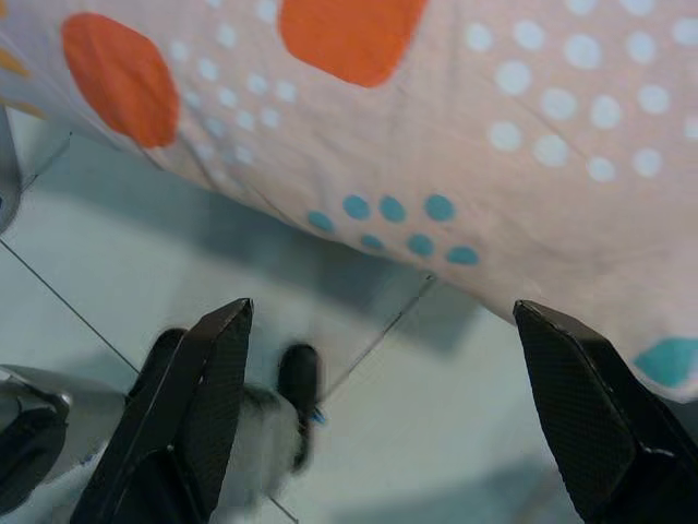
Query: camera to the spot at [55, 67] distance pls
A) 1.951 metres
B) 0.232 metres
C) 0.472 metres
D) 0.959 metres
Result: B
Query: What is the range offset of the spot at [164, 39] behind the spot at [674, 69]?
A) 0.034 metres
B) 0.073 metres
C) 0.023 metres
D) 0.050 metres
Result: A
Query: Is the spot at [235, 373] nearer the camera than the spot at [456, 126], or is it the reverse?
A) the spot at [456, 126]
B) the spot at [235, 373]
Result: B
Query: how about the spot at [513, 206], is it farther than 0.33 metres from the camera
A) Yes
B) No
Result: B
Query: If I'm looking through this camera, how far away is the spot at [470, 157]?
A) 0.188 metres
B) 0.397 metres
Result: A
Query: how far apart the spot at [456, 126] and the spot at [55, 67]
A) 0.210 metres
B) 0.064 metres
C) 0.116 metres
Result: A
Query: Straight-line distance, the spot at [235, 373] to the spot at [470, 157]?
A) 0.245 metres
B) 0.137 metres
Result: B
